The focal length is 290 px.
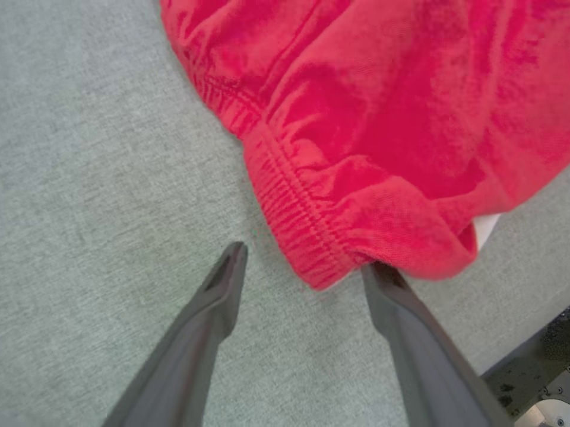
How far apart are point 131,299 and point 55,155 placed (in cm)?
6.9

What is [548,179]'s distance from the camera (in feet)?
0.465

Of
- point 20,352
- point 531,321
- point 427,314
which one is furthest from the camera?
point 531,321

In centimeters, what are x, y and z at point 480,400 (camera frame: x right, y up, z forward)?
(3.6, -3.5, 5.3)

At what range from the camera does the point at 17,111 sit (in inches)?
5.07

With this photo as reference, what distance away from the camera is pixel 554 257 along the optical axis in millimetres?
139

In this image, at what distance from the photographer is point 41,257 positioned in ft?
0.371

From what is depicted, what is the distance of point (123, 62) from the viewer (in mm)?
136

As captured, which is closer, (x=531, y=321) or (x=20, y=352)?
(x=20, y=352)

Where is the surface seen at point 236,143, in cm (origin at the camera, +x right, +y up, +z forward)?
(-2.1, 3.0, 12.7)

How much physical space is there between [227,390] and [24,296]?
8.3cm

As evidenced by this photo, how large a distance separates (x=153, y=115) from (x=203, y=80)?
2.7 centimetres

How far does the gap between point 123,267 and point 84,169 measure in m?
0.045

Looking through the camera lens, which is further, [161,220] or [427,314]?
[161,220]

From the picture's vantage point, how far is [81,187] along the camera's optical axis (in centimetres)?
12.0

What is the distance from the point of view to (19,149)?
0.124 m

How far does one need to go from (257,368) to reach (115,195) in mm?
89

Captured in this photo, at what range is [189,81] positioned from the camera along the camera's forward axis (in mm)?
134

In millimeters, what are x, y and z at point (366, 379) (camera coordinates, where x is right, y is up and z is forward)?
(33, -69, 121)

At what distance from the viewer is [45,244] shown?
114mm

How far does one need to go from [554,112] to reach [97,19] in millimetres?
239

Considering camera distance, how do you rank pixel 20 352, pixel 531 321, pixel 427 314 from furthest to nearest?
pixel 531 321 → pixel 20 352 → pixel 427 314

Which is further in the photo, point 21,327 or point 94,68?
point 94,68
